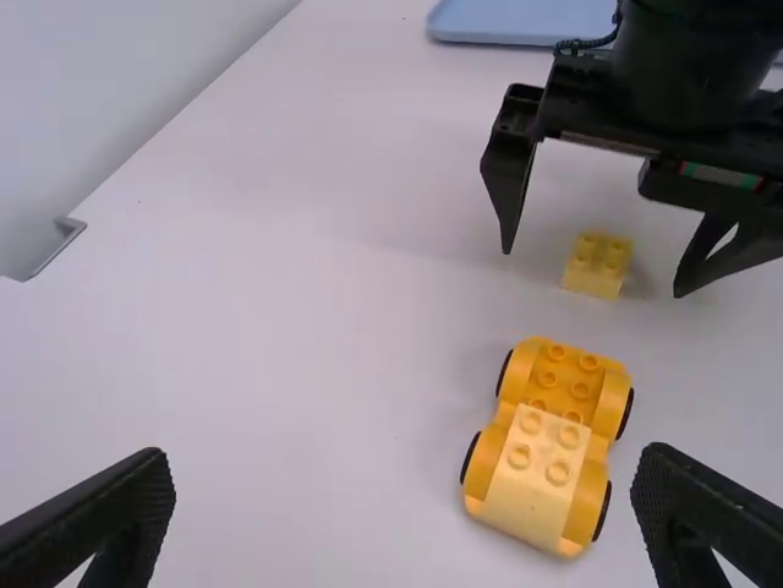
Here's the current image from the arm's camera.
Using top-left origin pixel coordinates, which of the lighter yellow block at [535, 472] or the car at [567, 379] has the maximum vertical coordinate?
the lighter yellow block
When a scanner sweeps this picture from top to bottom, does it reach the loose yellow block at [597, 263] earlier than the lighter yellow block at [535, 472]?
yes
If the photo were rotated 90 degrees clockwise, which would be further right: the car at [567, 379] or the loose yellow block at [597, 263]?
the loose yellow block
